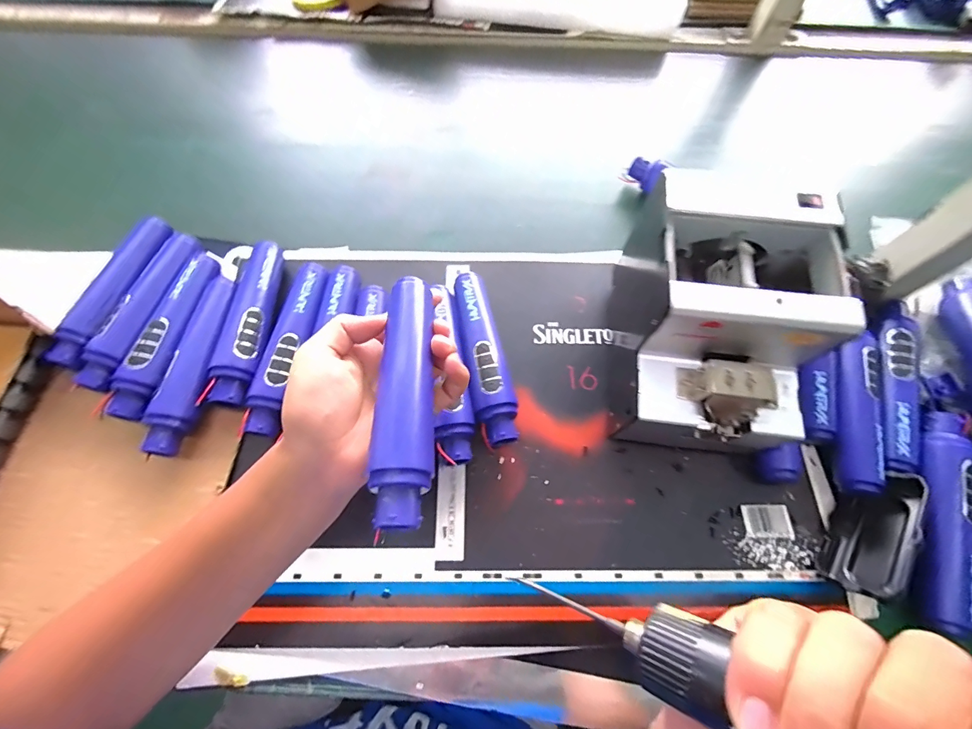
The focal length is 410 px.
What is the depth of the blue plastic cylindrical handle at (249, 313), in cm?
40.0
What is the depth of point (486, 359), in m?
0.374
